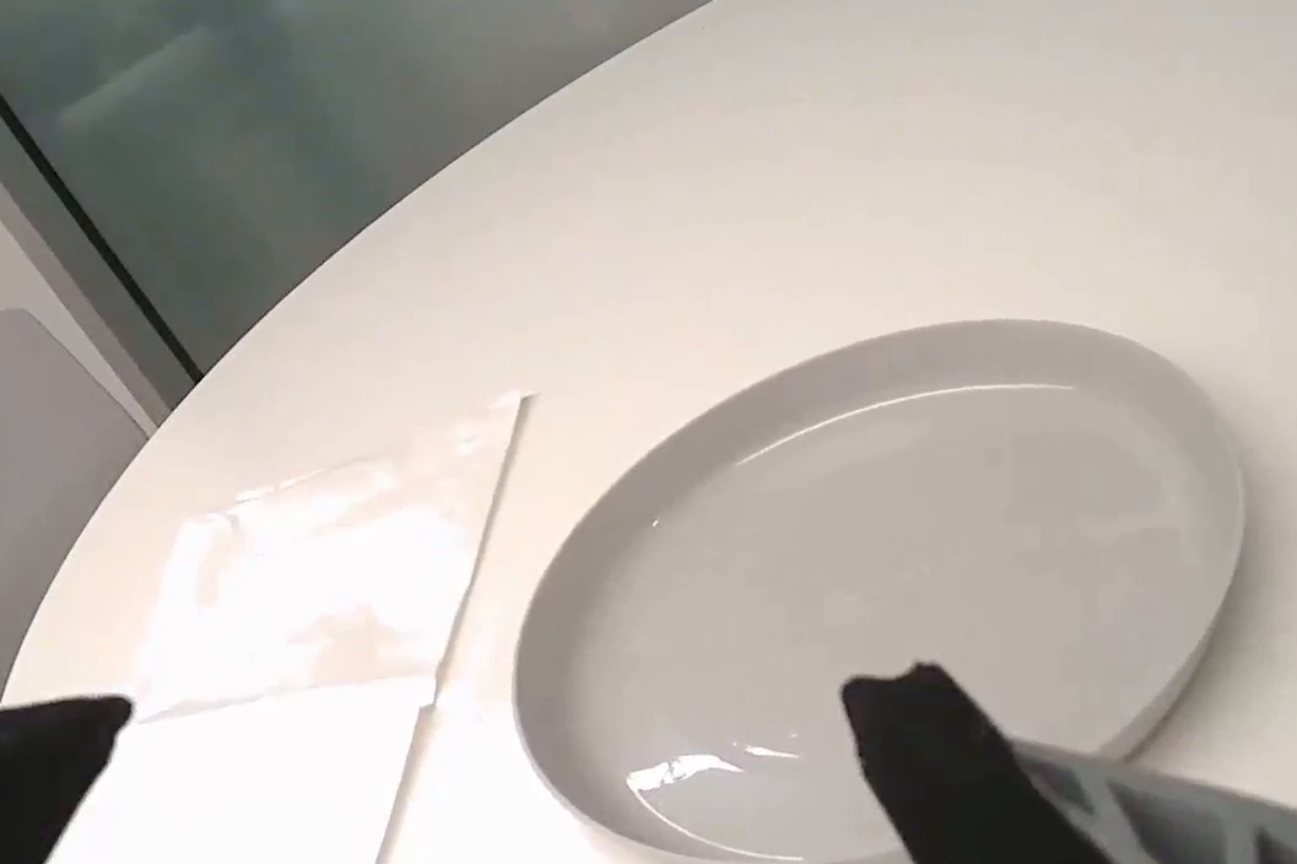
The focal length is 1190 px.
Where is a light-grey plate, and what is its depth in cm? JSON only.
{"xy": [998, 500], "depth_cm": 29.9}
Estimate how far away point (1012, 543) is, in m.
0.284
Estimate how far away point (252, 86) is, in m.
1.229
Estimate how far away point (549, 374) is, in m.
0.510
